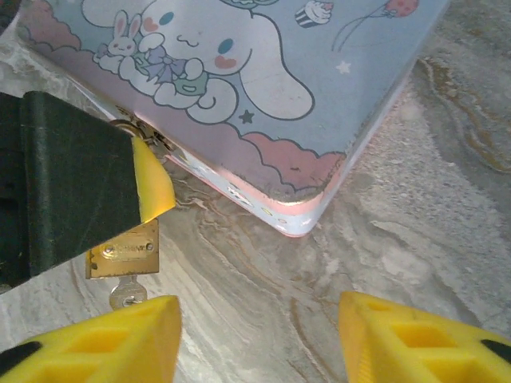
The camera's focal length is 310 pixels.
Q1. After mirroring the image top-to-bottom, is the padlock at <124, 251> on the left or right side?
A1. left

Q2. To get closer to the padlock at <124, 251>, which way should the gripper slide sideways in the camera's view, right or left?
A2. left

